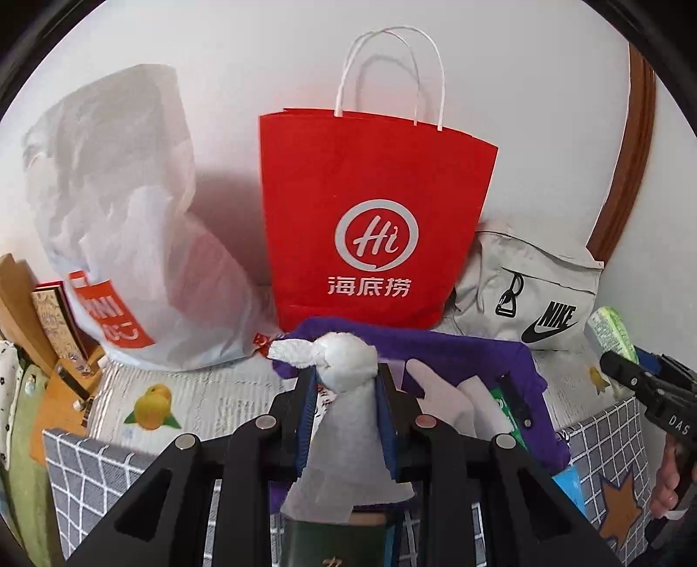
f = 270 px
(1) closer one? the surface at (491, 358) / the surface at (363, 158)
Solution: surface at (363, 158)
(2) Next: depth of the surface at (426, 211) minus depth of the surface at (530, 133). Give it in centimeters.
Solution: -4.7
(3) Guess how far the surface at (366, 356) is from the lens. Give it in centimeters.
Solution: 11.7
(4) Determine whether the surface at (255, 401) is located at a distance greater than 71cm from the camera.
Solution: No
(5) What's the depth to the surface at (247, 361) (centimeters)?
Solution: 32.2
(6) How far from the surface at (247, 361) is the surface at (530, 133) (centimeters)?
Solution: 55.6
